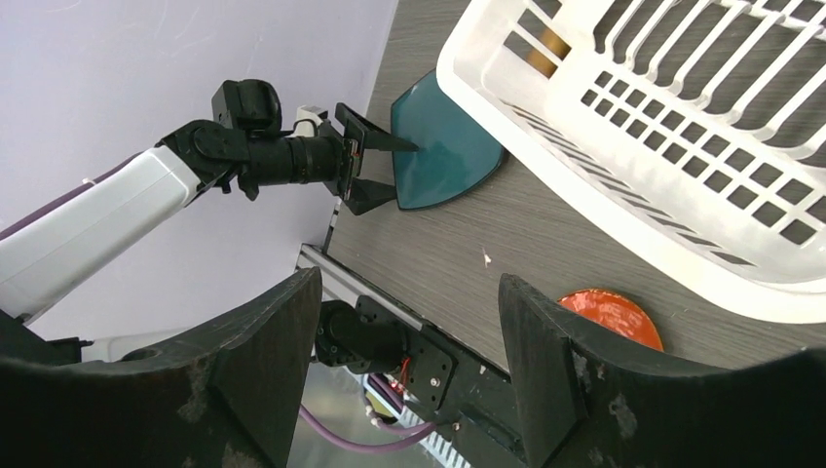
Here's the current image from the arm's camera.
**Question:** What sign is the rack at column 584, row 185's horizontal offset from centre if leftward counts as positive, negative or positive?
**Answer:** Negative.

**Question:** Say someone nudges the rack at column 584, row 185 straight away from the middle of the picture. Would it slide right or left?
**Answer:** Right.

